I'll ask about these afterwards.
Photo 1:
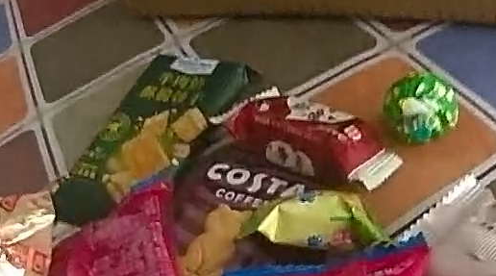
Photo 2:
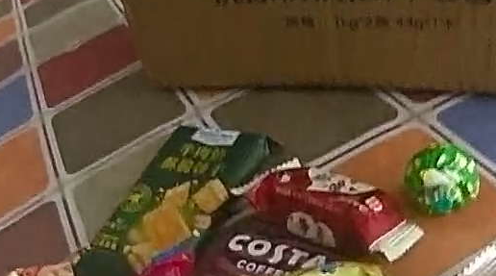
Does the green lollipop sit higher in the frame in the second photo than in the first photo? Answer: No.
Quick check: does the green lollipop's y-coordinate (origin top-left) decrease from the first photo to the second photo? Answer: No.
